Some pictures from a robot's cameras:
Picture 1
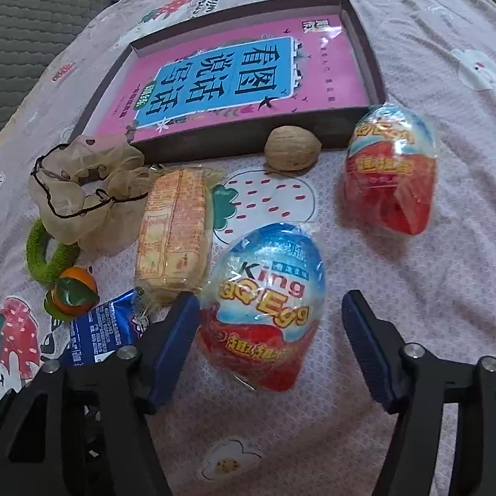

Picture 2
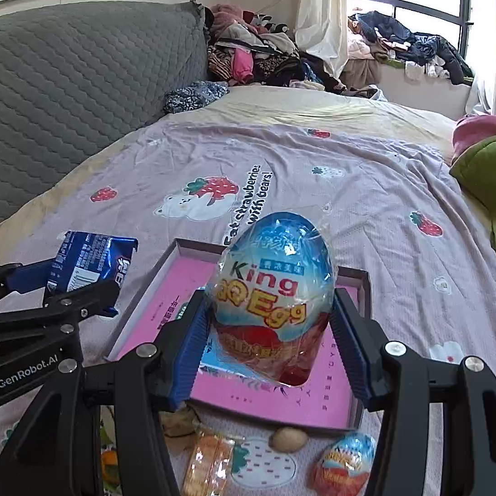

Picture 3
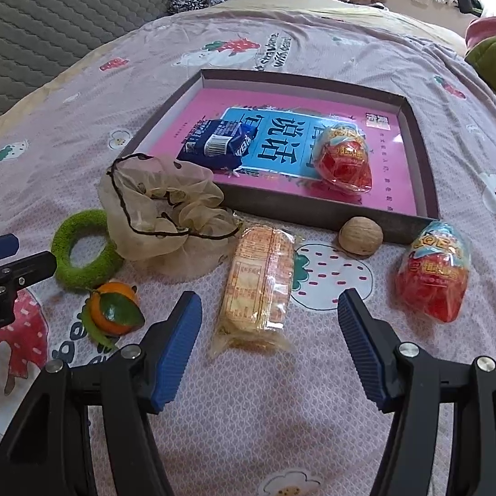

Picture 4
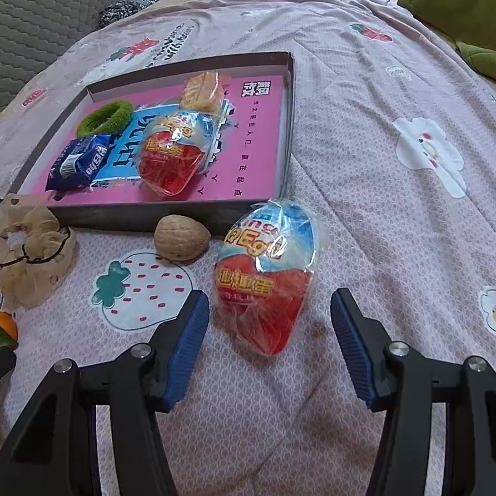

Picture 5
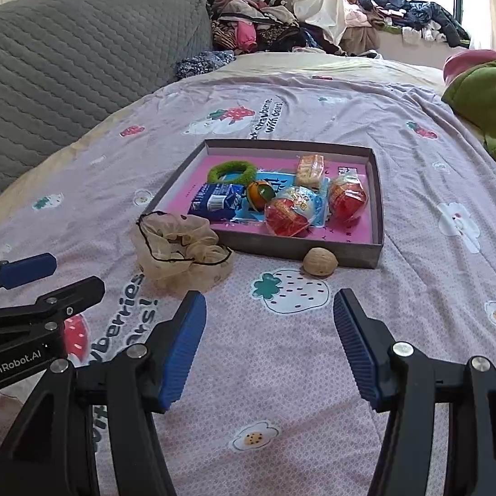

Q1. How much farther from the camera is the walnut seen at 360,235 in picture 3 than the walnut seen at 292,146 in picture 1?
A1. 0.034 m

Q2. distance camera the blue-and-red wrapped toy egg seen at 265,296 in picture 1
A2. About 0.099 m

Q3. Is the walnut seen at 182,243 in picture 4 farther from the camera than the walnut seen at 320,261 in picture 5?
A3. Nope

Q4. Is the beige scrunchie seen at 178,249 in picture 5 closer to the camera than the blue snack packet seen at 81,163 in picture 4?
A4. Nope

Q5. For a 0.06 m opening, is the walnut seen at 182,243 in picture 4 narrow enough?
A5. Yep

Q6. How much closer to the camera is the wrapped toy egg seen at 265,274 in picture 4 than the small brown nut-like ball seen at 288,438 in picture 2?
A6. 0.092 m

